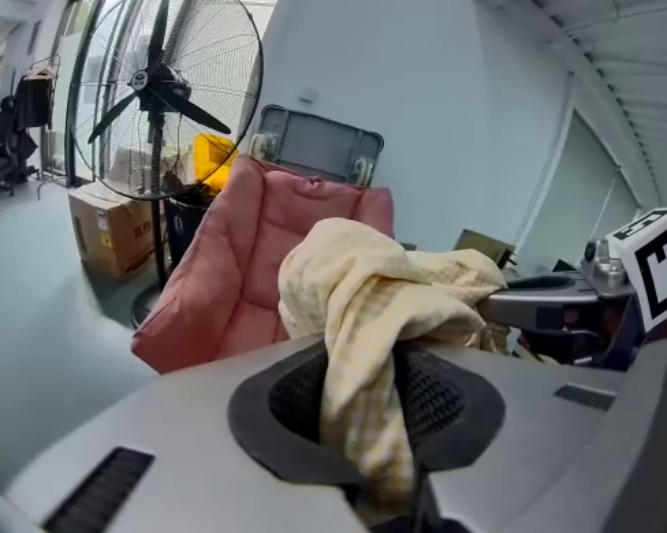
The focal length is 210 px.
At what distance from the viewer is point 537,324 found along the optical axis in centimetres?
11.6

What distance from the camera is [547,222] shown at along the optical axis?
1393mm

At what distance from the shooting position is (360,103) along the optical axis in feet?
3.271

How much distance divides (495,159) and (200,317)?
1.886 m

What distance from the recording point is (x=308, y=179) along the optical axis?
2.499 ft

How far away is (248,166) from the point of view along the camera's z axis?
2.272ft

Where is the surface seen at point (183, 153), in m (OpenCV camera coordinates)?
(-1.070, -0.734, 1.161)

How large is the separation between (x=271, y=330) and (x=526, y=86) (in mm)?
2248

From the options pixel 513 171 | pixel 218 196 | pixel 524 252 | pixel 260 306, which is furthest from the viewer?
pixel 524 252

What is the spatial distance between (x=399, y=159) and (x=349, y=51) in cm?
75.8

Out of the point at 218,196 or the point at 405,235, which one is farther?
the point at 405,235

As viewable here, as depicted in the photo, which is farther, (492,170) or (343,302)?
(492,170)

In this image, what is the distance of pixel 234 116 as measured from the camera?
3.934ft

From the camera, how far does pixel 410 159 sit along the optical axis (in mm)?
1169

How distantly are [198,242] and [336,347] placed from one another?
626 millimetres

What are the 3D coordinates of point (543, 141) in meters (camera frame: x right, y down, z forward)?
(1.730, -0.976, 0.994)

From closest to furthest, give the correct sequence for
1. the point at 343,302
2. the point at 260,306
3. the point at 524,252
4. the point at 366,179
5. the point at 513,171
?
1. the point at 343,302
2. the point at 260,306
3. the point at 366,179
4. the point at 513,171
5. the point at 524,252

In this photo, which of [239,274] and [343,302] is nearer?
[343,302]

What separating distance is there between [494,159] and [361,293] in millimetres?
1743

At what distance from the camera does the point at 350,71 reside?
2.932ft

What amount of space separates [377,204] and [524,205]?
1.593 metres

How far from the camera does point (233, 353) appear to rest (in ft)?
1.754

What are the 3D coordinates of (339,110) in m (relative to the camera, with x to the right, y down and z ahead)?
(0.016, -0.933, 1.024)
